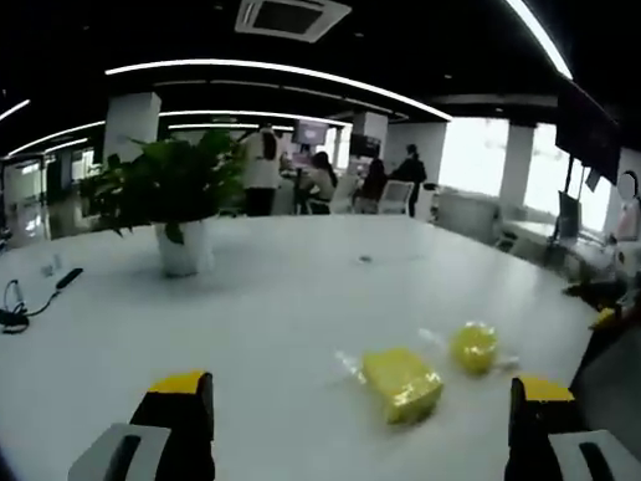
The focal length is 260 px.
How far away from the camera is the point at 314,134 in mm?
3389

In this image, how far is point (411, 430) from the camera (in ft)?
0.722

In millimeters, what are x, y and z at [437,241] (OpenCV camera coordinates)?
(472, 2, 989)

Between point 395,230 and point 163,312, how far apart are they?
94.7 cm

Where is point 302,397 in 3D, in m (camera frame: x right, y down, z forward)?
(-0.028, 0.183, 0.272)

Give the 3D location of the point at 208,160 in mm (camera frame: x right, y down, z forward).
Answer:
(-239, -165, 497)

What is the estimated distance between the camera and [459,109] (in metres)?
4.522

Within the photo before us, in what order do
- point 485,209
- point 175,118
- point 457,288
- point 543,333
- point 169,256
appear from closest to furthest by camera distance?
point 543,333 → point 169,256 → point 457,288 → point 485,209 → point 175,118

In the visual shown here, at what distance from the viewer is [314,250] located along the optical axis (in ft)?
2.548

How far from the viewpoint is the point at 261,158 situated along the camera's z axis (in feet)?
8.593

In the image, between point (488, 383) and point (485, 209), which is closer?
point (488, 383)

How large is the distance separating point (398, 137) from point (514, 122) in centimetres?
302.3

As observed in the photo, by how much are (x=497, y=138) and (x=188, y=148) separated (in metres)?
5.482

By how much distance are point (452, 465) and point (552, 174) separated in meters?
5.048

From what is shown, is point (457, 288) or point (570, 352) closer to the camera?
point (570, 352)

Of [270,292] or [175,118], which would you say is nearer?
[270,292]

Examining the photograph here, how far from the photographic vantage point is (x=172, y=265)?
20.91 inches

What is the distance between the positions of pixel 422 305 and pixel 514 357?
8.69 inches

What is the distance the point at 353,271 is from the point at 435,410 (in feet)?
1.390

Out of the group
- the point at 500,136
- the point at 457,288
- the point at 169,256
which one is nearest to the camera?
the point at 169,256

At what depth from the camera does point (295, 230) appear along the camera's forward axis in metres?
0.984

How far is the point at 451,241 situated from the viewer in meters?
1.027

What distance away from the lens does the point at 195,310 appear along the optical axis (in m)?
0.428
